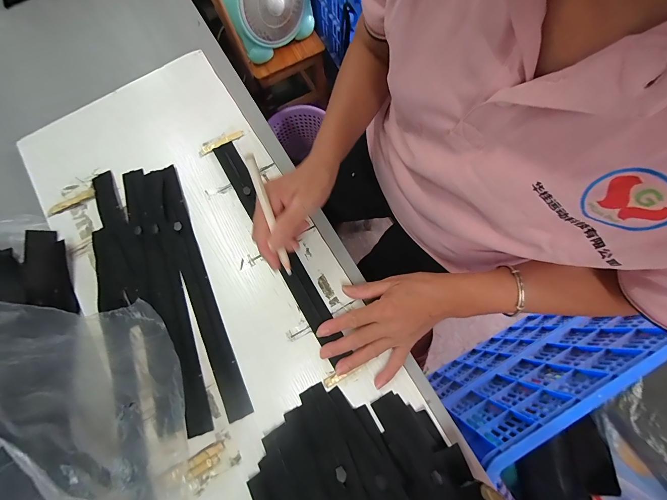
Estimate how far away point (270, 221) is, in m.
0.303
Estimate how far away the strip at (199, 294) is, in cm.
38.7
